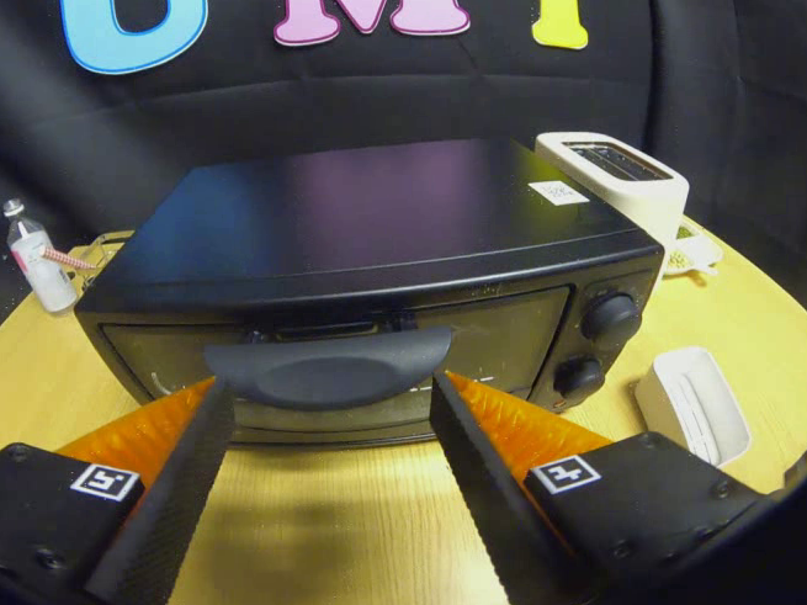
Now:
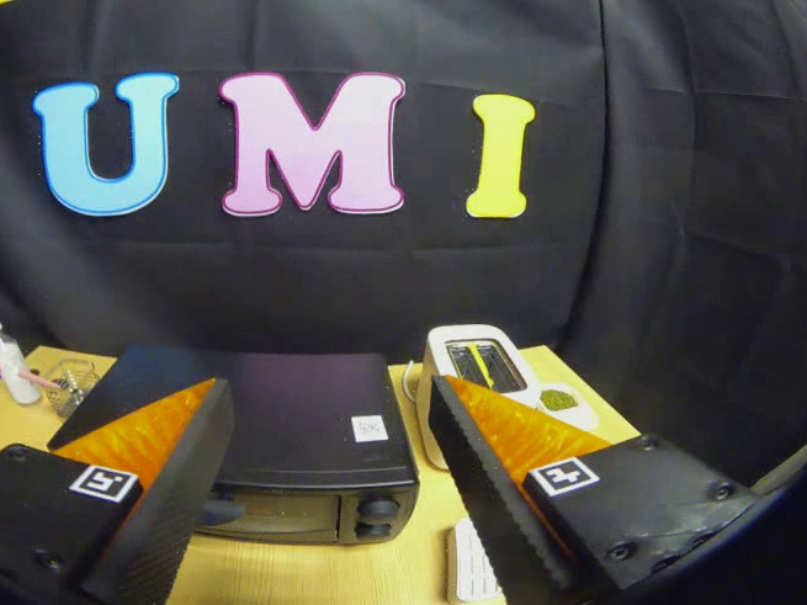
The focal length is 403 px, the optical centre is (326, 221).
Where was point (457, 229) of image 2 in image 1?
[526, 56]
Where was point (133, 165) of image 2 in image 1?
[168, 12]
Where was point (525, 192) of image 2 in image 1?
[585, 27]
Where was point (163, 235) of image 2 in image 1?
[206, 84]
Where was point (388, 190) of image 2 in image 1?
[453, 11]
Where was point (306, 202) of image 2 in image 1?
[367, 25]
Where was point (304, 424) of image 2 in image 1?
[480, 189]
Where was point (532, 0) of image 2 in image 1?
out of view
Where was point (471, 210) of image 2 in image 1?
[537, 37]
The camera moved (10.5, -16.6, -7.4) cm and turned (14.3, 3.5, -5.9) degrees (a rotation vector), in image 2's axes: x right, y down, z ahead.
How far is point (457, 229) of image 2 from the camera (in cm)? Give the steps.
Match in image 1: (526, 56)
Lens distortion: too large to triangulate
Estimated depth ≈ 85.8 cm
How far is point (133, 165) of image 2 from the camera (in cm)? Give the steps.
Match in image 1: (168, 12)
Lens distortion: too large to triangulate
Estimated depth ≈ 72.6 cm
